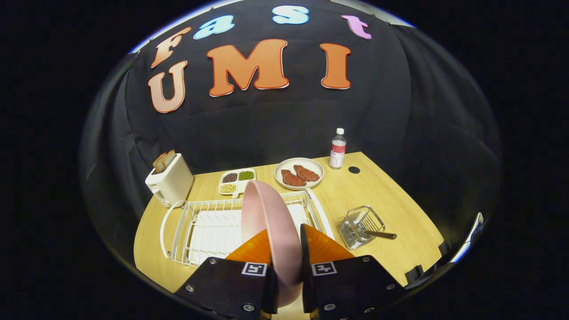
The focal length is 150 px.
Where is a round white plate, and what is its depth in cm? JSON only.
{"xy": [307, 162], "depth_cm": 60.5}
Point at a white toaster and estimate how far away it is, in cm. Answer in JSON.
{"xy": [169, 183], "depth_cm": 35.5}
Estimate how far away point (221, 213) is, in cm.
38.8
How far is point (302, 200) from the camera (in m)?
0.419
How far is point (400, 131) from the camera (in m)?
0.624
